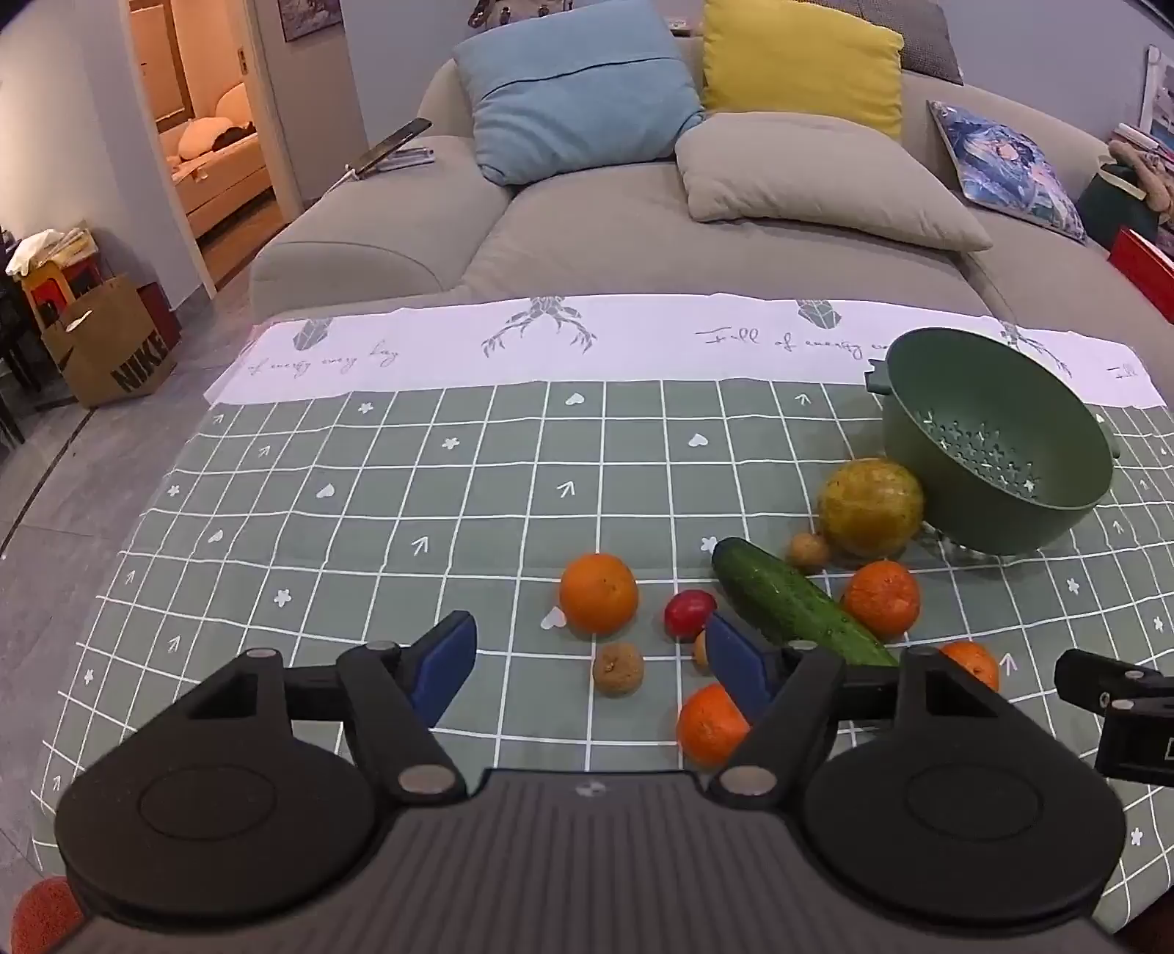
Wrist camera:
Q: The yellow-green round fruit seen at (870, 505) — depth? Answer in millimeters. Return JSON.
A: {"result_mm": 290}
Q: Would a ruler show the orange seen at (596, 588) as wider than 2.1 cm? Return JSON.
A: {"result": true}
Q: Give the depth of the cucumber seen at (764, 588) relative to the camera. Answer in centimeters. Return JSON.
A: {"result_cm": 28.6}
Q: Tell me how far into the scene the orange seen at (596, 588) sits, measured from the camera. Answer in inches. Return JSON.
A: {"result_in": 11.5}
